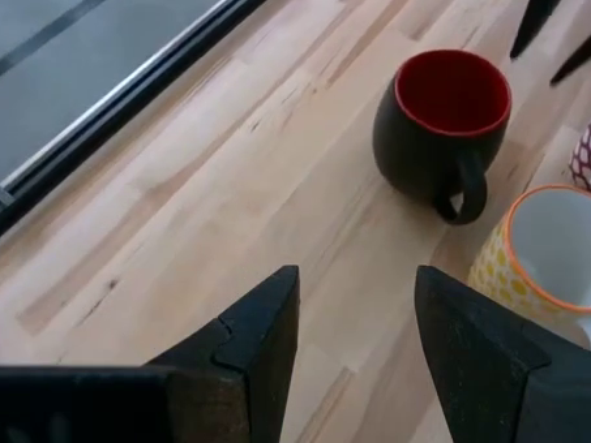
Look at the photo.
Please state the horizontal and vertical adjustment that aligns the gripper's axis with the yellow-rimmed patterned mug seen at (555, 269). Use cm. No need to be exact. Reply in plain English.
In the gripper's frame, pointing the fingers straight at the yellow-rimmed patterned mug seen at (555, 269) calls for a shift of 17 cm right and 10 cm down.
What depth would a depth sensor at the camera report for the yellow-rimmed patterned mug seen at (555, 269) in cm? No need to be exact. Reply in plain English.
The camera is 33 cm from the yellow-rimmed patterned mug seen at (555, 269).
